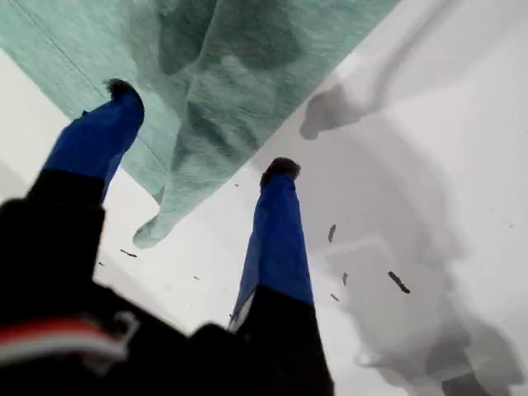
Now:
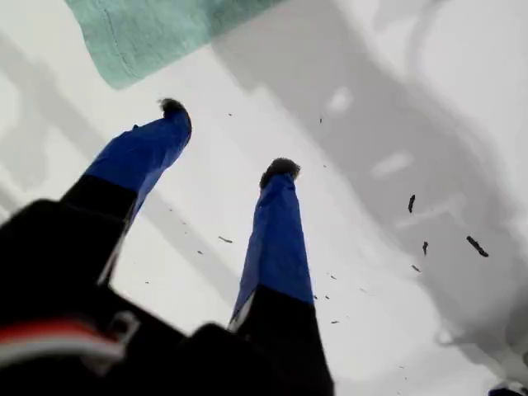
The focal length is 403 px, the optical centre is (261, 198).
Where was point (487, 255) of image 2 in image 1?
[408, 291]
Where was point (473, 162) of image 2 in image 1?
[401, 199]
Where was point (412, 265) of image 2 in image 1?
[331, 294]
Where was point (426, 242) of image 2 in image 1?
[345, 274]
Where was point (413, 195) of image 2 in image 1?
[334, 225]
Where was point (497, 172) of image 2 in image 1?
[426, 212]
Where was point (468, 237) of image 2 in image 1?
[389, 272]
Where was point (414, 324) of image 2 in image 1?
[334, 346]
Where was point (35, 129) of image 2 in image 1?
out of view
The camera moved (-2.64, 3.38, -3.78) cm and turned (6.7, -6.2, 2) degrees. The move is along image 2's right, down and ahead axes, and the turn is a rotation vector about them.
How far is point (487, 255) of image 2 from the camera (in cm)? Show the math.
Same point in image 1: (408, 291)
Lens distortion: small
Without the rotation = (408, 291) rotated by (-6.7, 6.2, -2) degrees = (470, 342)
Parallax in y = 342 - 255 = 87 px
Pixels from centre = 342 - 198 = 144 px
Depth = (focal length * move down - pixels from centre * move ahead) / parallax = (403 * 3.38 - 144 * (-3.78)) / 87 = (1362.14 - (-544.32)) / 87 = 1906.46 / 87 = 21.9 cm
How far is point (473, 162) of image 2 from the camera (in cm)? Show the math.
Same point in image 1: (401, 199)
Lens distortion: small
Without the rotation = (401, 199) rotated by (-6.7, 6.2, -2) degrees = (454, 242)
Parallax in y = 242 - 162 = 80 px
Pixels from centre = 242 - 198 = 44 px
Depth = (focal length * move down - pixels from centre * move ahead) / parallax = (403 * 3.38 - 44 * (-3.78)) / 80 = (1362.14 - (-166.32)) / 80 = 1528.46 / 80 = 19.1 cm
